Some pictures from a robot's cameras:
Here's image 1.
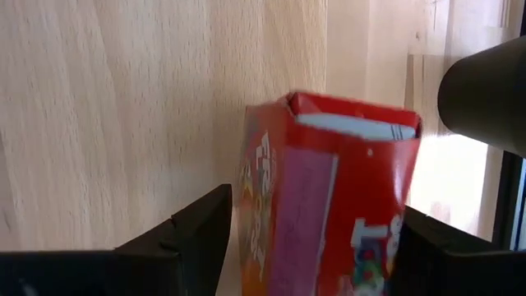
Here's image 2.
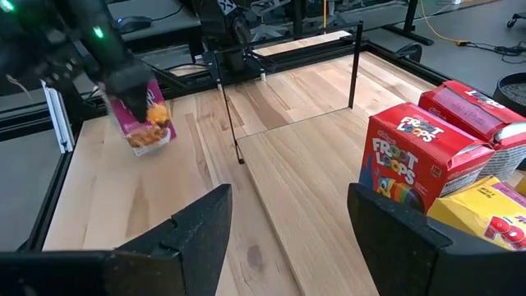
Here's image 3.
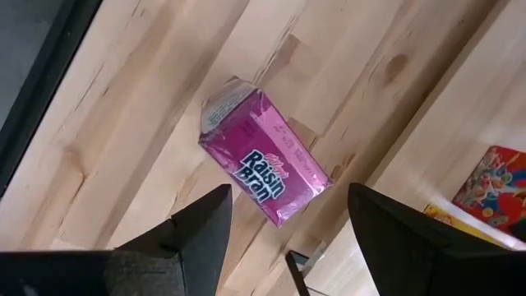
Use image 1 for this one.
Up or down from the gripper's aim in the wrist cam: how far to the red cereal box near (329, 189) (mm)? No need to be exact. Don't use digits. Twenty-five millimetres up
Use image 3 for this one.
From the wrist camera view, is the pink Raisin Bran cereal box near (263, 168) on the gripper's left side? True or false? True
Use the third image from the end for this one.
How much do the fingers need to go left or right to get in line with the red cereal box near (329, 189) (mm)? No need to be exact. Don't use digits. Four millimetres to the right
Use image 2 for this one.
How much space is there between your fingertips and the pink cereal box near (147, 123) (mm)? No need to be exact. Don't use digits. Three hundred eighty-seven millimetres
